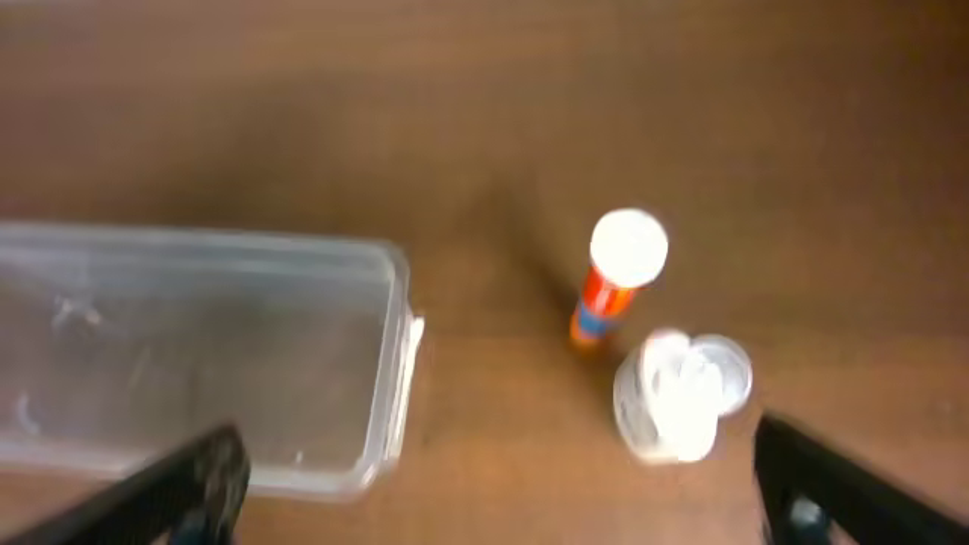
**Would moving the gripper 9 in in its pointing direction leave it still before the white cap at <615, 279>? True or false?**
false

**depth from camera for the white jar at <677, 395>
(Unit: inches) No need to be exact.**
9 in

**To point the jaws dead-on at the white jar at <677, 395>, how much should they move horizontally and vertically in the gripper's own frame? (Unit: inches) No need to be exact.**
3 in to the right; 3 in down

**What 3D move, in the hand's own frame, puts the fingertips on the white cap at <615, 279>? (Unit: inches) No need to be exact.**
2 in to the right; 1 in down; 5 in forward

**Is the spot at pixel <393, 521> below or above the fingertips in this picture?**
below

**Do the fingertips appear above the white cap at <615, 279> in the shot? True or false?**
false

